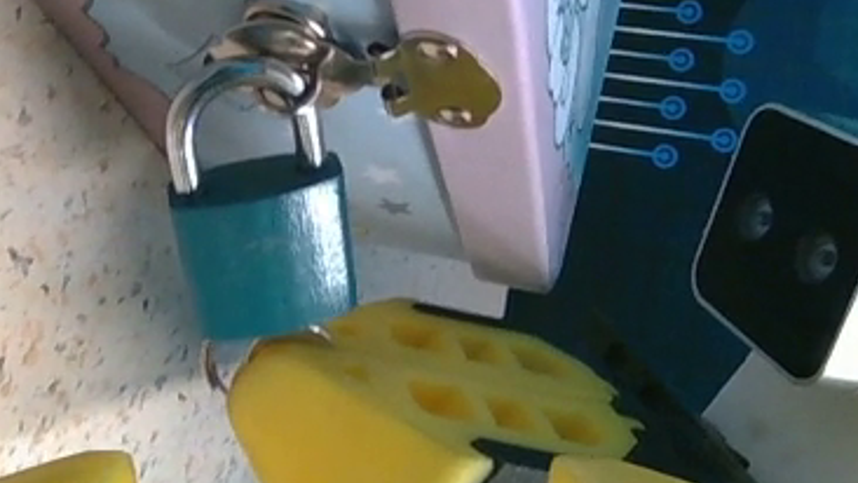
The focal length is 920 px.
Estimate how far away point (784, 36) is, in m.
0.663
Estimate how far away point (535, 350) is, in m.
0.173
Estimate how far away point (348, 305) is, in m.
0.137
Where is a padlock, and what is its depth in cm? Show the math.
Location: (259, 223)
Edge pixels: (172, 206), (342, 187)
Size in pixels = √((342 - 172)² + (206 - 187)²) = 171 px
Real size ≈ 2.4 cm
Depth = focal length · real size / size in pixels = 920 · 2.4 / 171 = 12.9 cm
